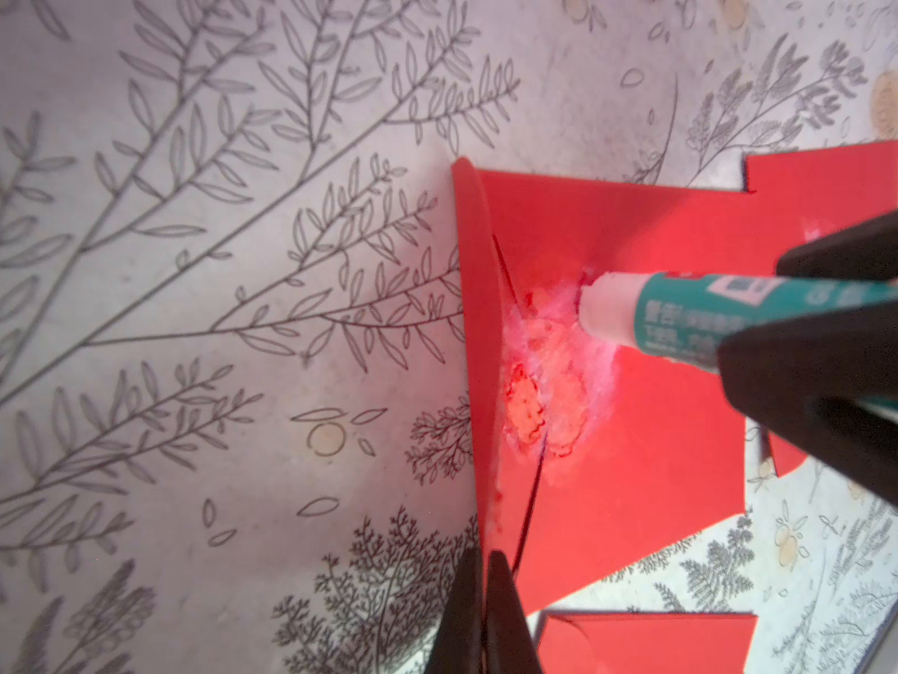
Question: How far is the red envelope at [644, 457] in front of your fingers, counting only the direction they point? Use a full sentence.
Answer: In the pointing direction, the distance still to close between the jaws and the red envelope at [644, 457] is 2.5 centimetres.

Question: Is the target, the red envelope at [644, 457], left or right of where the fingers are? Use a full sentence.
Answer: To reach the red envelope at [644, 457], the hand has to go right.

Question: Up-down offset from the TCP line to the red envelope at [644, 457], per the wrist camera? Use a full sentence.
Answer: In the tool frame, the red envelope at [644, 457]'s up/down displacement from the approach line is 1.0 centimetres up.

